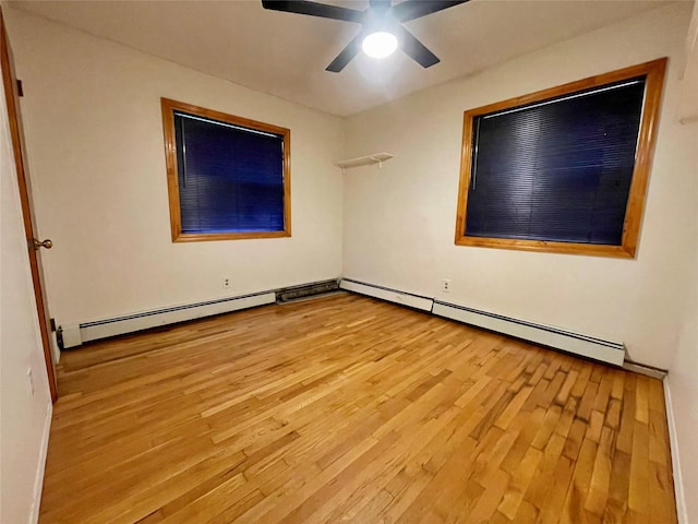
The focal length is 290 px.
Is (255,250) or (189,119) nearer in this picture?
(189,119)

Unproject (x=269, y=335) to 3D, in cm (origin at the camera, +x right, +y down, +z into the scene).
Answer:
(-78, 72, 287)

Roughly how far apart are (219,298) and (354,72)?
287cm

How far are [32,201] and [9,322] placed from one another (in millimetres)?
1652

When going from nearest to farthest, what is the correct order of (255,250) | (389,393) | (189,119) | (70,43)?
(389,393), (70,43), (189,119), (255,250)

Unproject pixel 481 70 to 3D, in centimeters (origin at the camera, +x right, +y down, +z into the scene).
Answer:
(133, -192, 293)

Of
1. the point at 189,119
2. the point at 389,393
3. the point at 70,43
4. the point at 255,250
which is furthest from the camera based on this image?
the point at 255,250

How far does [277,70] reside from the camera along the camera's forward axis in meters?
2.98

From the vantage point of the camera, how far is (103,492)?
1.23 meters

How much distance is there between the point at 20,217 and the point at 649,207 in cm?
407

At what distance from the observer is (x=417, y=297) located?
3633 mm

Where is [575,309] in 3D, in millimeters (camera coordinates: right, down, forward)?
(1975, 414, 2553)

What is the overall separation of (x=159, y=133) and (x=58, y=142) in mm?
754

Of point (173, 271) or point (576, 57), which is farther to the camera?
point (173, 271)

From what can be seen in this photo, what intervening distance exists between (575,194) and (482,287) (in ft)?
3.82

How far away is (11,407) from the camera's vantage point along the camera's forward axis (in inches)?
40.6

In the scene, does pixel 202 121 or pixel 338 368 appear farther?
pixel 202 121

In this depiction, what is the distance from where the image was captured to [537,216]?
276cm

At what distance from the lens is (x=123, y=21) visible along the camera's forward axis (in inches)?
89.2

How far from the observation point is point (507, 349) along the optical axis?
2.64 m

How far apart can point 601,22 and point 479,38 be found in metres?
0.85

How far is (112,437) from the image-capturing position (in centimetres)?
154

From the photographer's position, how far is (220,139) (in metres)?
3.30
